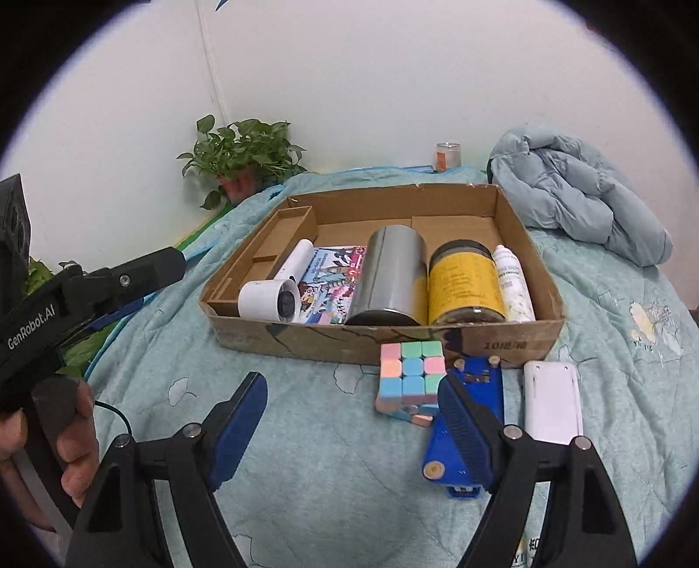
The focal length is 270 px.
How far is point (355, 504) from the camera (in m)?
0.201
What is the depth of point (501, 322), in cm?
23.3
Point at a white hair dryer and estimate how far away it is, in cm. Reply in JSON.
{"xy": [271, 302], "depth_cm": 30.1}
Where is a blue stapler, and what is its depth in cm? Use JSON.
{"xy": [489, 397], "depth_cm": 22.1}
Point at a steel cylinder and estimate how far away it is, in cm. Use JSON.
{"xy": [389, 275], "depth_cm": 29.4}
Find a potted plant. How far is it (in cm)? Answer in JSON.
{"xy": [245, 162], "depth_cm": 79.7}
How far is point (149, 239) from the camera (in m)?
0.727
